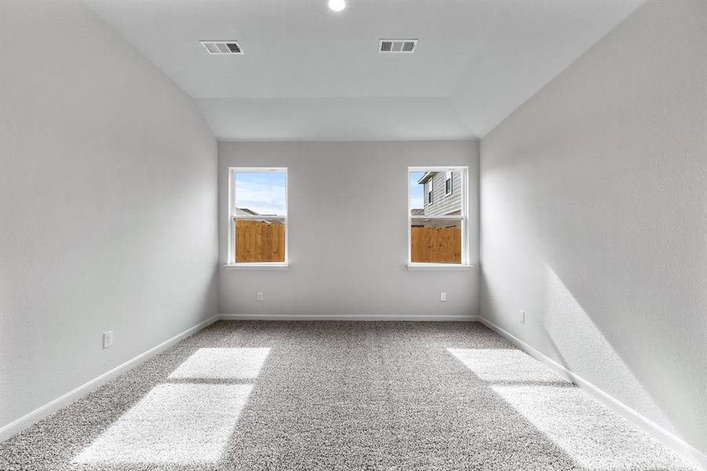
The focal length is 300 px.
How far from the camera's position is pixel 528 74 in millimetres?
2627

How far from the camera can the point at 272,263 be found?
420 centimetres

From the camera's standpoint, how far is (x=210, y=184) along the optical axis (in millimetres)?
3877

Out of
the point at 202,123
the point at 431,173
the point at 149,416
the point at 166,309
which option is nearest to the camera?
the point at 149,416

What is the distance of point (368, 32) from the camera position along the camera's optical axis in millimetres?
2344

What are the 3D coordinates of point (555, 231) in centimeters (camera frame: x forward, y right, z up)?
(256, 173, 4)

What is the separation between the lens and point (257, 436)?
1685mm

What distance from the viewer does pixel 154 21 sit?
7.34 feet

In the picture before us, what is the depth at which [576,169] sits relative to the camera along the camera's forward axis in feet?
7.61

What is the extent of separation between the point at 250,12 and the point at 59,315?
2.40m

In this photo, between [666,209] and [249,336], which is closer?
[666,209]

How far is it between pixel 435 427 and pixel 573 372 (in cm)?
134

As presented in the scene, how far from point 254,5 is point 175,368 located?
114 inches

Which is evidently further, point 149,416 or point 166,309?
point 166,309

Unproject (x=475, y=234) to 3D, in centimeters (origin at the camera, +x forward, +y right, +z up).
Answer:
(412, 168, 2)

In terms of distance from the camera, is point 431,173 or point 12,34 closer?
point 12,34

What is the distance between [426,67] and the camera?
2.83m

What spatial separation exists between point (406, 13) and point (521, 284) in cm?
265

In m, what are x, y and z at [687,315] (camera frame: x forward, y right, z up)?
(1.55, 1.73, -0.42)

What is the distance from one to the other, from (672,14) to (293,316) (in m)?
4.23

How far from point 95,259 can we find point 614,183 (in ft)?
12.0

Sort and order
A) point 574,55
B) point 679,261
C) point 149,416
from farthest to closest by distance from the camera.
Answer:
point 574,55 > point 149,416 > point 679,261

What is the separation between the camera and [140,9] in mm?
2107
